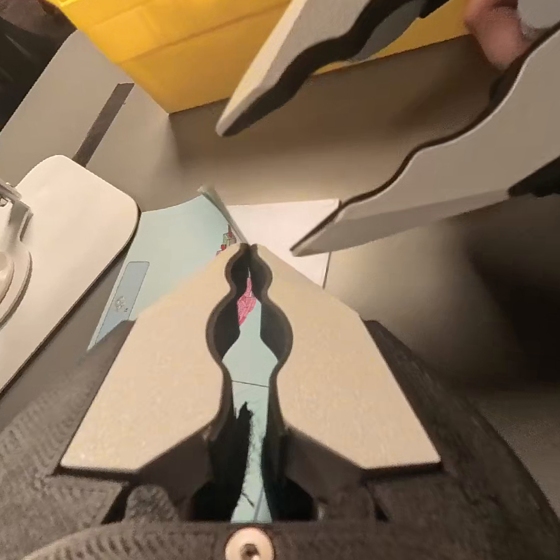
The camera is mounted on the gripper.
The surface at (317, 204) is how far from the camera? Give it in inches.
It's about 7.8 in away.
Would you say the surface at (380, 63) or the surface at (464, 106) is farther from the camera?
Probably the surface at (380, 63).
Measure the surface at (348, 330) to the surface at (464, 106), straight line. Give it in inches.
My estimate is 6.1 in.
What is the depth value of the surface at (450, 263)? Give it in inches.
Approximately 6.4 in.
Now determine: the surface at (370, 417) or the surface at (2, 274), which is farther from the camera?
It would be the surface at (2, 274).
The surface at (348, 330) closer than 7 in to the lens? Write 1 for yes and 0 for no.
1
